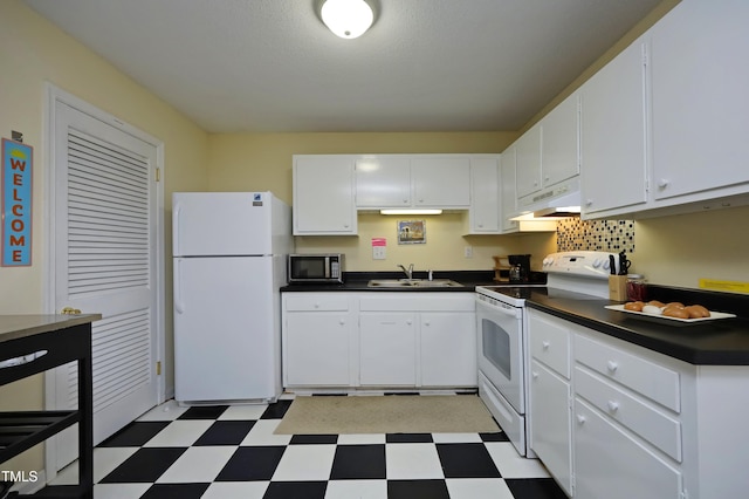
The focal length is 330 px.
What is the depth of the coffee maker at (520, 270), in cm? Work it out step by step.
Edges: (519, 254), (519, 282)
Physical size ~ 26.5 cm
Size in the image = 282 - 254 = 28 px
Distance from the camera = focal length * physical size / size in the image = 330 * 26.5 / 28 = 312.3 cm
